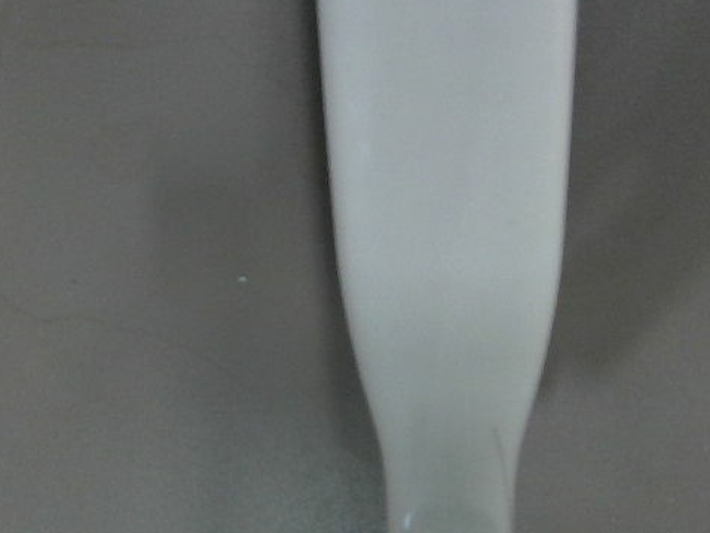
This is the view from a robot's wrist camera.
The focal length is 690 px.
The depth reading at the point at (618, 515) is 19.1 centimeters.
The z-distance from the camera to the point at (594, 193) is 15.9 centimeters.
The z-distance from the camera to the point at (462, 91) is 13.2 centimeters.
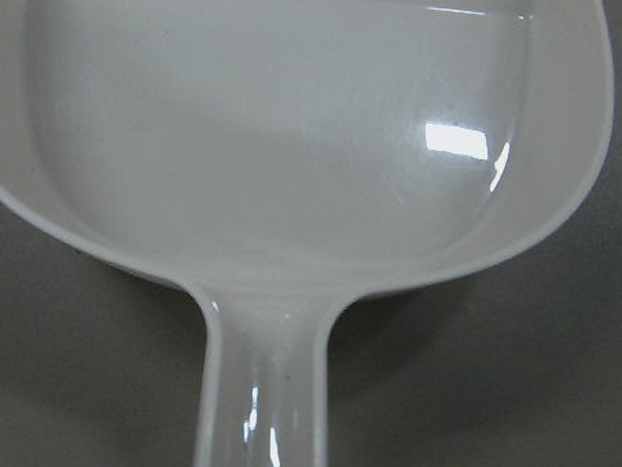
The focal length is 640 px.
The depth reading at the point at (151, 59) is 24.7 centimeters.
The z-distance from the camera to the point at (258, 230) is 23.1 centimeters.
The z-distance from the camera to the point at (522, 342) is 23.3 centimeters.
